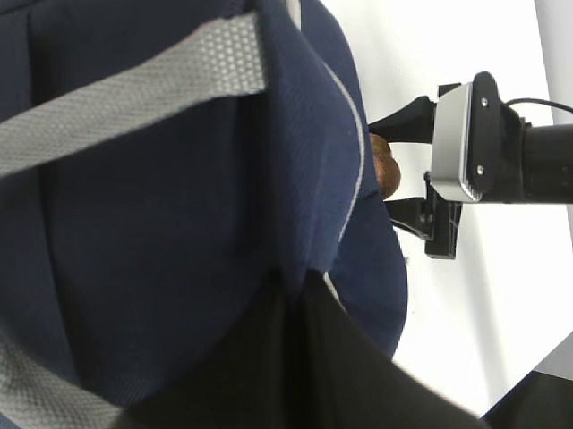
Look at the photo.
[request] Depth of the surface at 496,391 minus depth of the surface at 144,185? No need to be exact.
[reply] 0.37 metres
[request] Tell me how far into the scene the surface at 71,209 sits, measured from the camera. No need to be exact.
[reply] 0.14 metres
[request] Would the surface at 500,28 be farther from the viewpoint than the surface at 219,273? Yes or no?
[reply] yes
